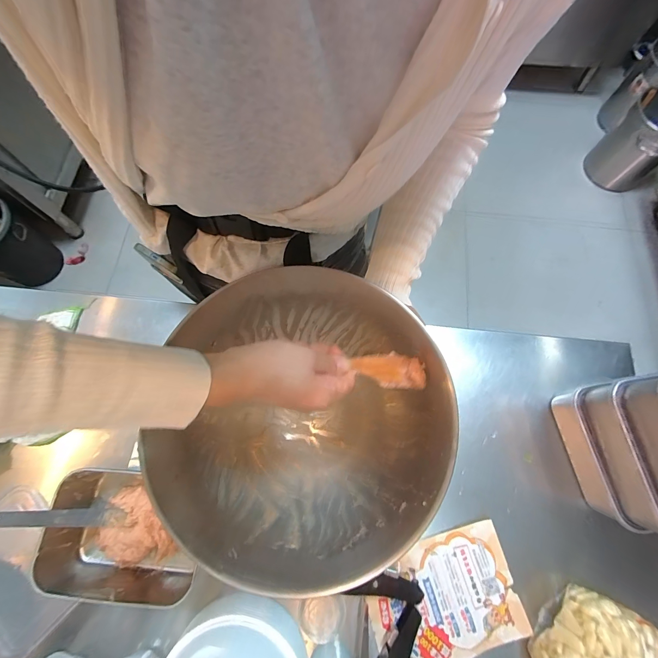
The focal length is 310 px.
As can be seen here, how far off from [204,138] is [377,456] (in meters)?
0.373

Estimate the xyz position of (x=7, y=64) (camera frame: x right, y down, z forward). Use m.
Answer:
(-1.144, -0.942, 1.105)

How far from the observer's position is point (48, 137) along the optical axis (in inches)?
49.20

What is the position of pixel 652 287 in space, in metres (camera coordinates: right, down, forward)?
(1.578, -0.200, 1.513)

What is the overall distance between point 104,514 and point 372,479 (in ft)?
1.095

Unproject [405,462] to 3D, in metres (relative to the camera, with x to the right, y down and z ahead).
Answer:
(0.085, 0.149, 0.346)

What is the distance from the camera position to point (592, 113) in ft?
6.085

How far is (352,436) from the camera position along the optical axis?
43.4cm

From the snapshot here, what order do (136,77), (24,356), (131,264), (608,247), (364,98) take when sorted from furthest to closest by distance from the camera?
(608,247) → (131,264) → (364,98) → (136,77) → (24,356)

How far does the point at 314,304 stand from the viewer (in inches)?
15.24

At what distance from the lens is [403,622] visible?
392mm

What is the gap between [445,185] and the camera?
333 millimetres

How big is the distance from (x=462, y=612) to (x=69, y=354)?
20.98 inches

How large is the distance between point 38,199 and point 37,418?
62.15 inches

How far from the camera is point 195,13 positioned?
0.130 metres

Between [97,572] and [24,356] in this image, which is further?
[97,572]

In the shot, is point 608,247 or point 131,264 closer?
point 131,264

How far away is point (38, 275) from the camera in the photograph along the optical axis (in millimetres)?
1269

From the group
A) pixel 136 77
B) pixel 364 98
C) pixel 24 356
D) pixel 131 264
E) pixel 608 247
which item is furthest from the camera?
pixel 608 247

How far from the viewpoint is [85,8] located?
12.6 centimetres

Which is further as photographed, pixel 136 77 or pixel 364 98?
pixel 364 98

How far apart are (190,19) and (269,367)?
18.6 cm

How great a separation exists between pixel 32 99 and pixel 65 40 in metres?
1.634
